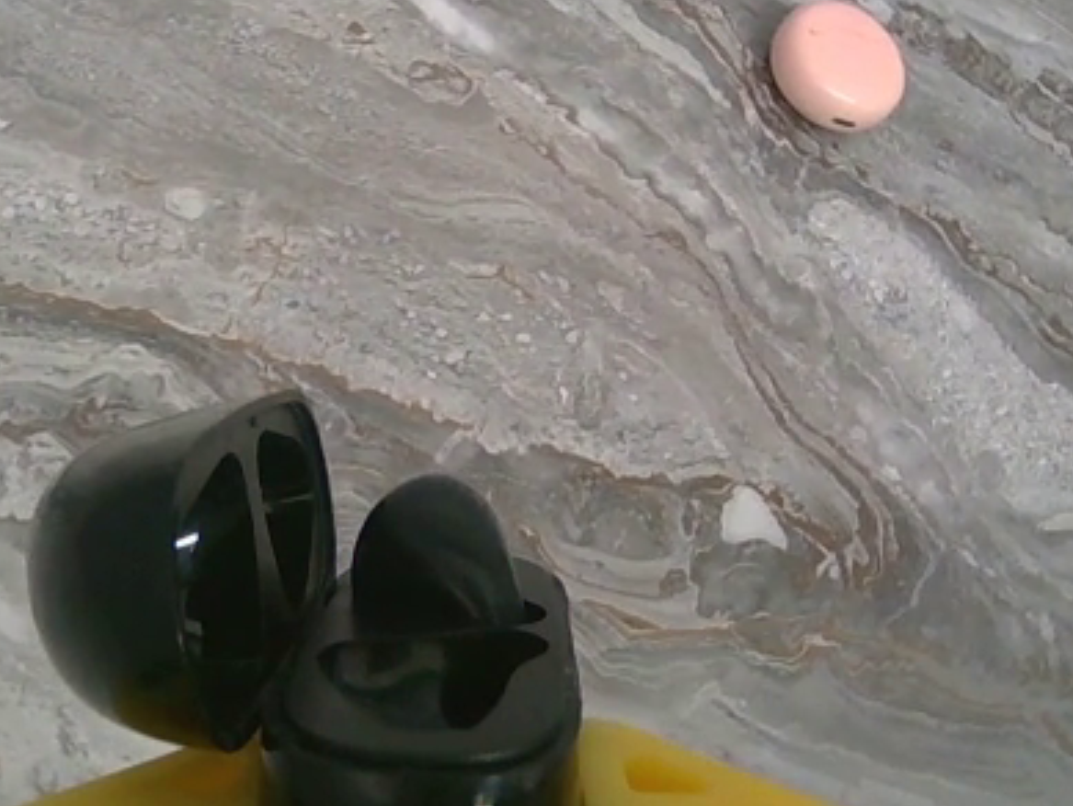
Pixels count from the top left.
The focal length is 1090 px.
Input: To bring the pale pink round disc to the black oval charging case at (406, 685), is the motion to the right or to the left in the image?
Output: left
Input: Is the pale pink round disc narrower than 0.02 meters or not? Answer yes or no.
Output: no
Input: Seen from the camera, does the pale pink round disc have to move closer or farther to get over to the black oval charging case at (406, 685)?
Output: closer
Input: vertically in the picture, does the black oval charging case at (406, 685) go down or up to reach the pale pink round disc?
Output: up
